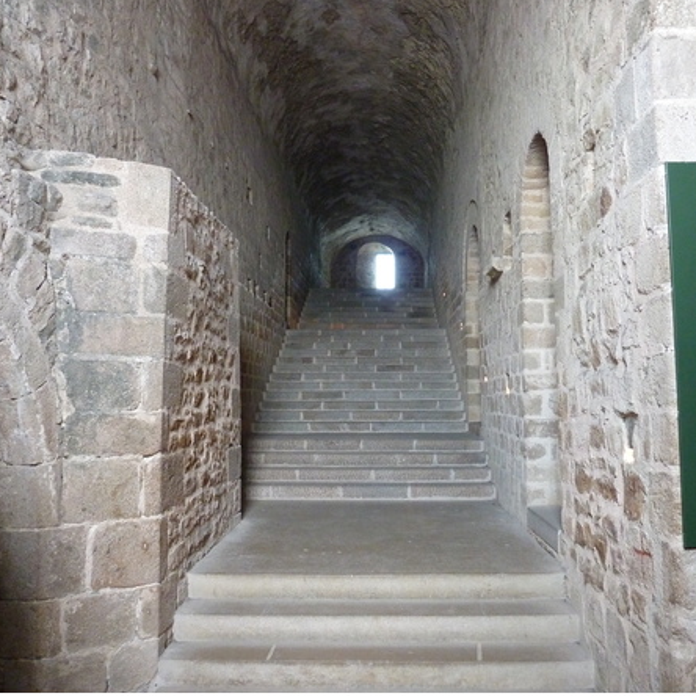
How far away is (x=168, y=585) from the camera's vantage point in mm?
3484

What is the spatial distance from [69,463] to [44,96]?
2.03 metres

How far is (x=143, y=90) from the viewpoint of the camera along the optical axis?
5.03 metres

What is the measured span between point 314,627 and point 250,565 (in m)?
0.71

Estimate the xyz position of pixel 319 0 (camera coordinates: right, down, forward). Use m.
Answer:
(-0.37, -4.49, 8.16)

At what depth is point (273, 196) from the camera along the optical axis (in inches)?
403

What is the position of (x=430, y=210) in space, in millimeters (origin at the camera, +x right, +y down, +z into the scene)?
(1702, -2825, 12908)

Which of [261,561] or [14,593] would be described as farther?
[261,561]

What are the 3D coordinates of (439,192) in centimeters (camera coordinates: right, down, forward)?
(162, -275, 1104)

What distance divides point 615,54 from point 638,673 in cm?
271

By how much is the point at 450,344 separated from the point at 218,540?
5816mm

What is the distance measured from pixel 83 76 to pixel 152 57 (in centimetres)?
132

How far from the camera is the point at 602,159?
2976 mm

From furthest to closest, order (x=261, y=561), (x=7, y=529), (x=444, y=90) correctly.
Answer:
(x=444, y=90), (x=261, y=561), (x=7, y=529)

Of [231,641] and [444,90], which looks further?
[444,90]

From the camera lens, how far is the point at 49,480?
3.08 m

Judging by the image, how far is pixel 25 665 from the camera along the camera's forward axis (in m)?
3.04

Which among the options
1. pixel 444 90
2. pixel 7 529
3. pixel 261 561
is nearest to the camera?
pixel 7 529

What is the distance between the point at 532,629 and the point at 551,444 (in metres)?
1.62

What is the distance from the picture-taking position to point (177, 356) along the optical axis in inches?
144

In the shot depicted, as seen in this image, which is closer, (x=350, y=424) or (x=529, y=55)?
(x=529, y=55)

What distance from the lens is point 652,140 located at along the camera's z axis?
7.97 feet

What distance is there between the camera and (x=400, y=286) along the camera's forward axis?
21.7 metres
